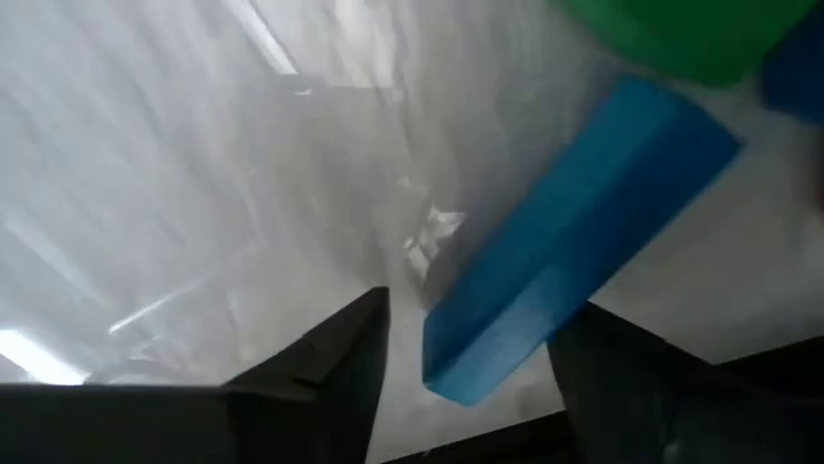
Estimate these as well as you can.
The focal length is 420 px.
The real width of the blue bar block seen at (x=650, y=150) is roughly 2.4 cm.
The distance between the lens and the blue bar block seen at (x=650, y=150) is 6.8 cm.
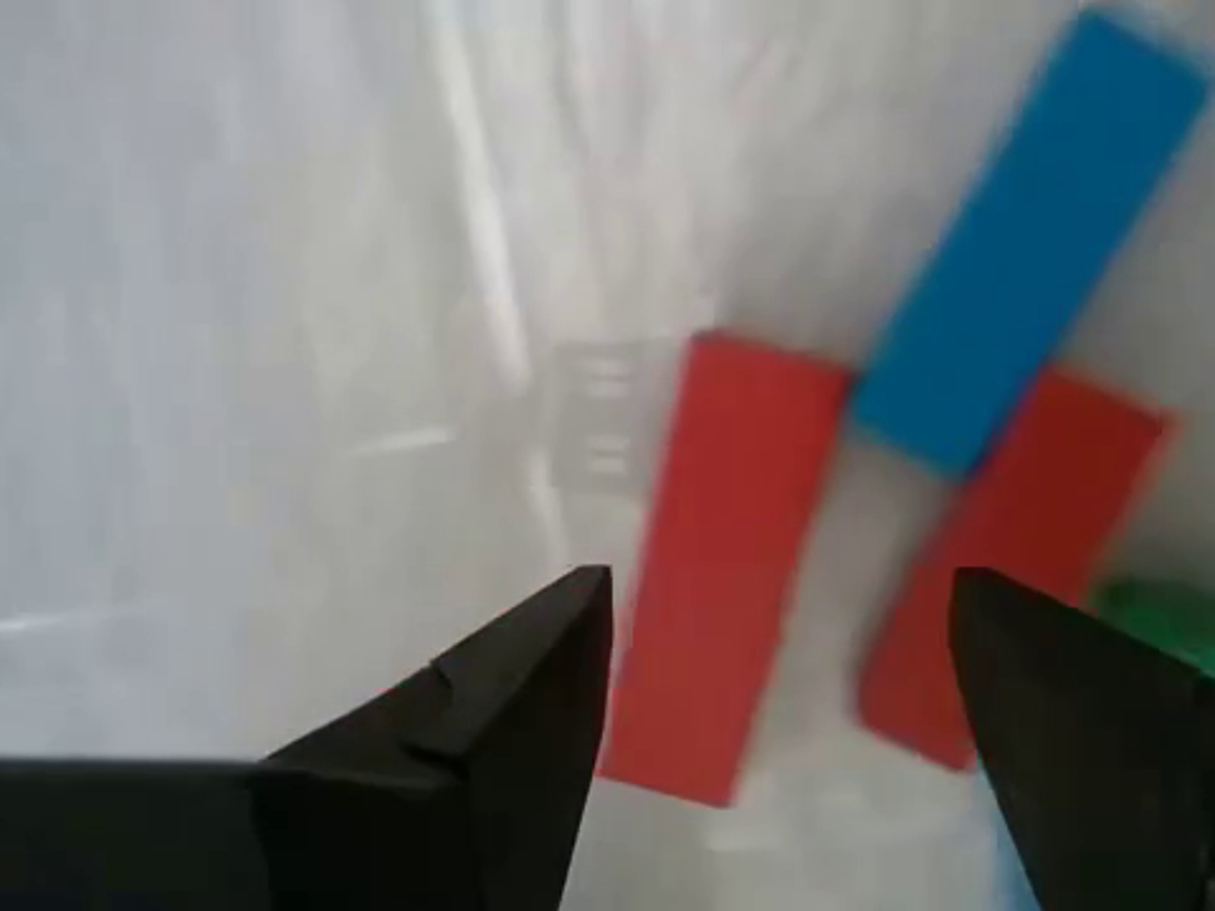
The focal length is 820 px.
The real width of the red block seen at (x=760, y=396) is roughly 2.7 cm.
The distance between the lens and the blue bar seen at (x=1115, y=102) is 12.4 cm.
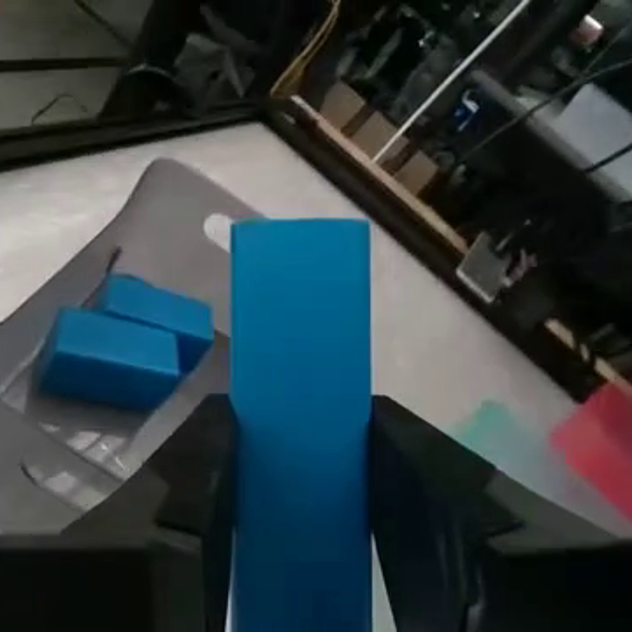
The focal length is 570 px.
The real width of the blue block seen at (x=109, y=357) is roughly 4.1 cm.
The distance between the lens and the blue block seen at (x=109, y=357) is 26.5 cm.
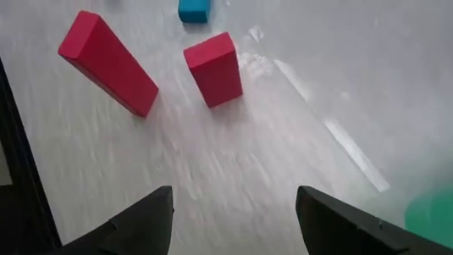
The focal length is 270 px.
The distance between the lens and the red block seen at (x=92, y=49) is 15.5 cm.
